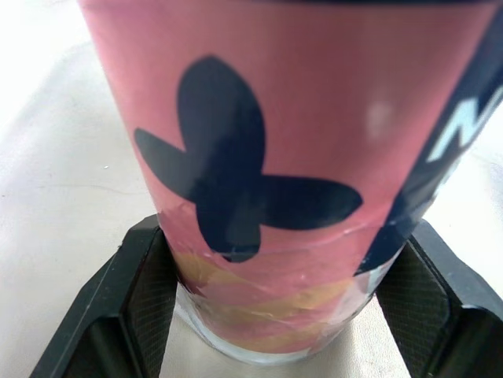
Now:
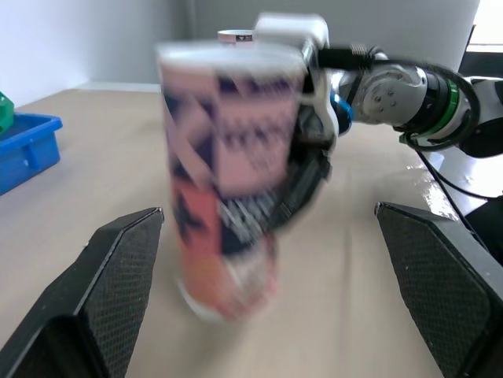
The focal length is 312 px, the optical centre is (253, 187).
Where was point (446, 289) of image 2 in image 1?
on the gripper
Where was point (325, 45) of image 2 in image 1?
out of view
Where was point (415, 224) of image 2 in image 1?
on the gripper
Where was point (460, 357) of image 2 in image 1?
on the gripper
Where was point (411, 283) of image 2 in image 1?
on the gripper
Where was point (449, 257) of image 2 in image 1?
on the gripper
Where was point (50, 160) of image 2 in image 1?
out of view
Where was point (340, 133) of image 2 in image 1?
out of view
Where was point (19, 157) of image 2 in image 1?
out of view
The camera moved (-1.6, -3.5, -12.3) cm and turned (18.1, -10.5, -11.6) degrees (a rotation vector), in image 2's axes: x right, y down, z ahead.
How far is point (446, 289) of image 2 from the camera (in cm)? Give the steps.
In image 1: it moves with the camera, so can't triangulate
Estimated depth ≈ 6.8 cm
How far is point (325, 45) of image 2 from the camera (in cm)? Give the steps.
In image 1: out of view, so can't triangulate
Estimated depth ≈ 19.1 cm
